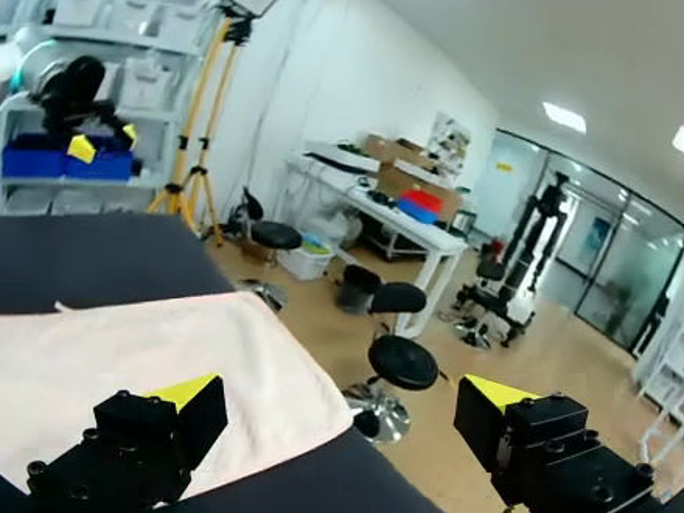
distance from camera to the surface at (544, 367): 230.3 centimetres
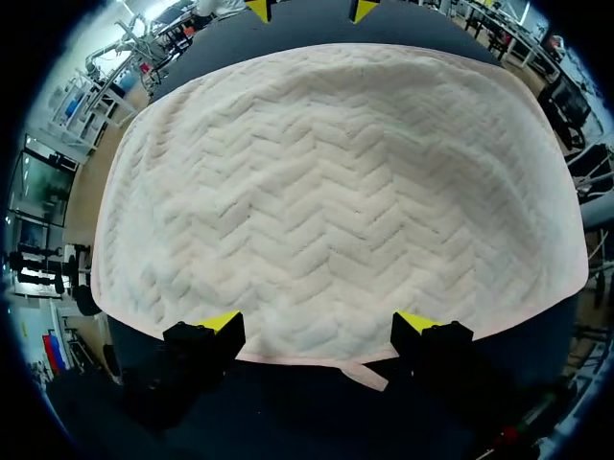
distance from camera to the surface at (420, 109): 13.8 centimetres
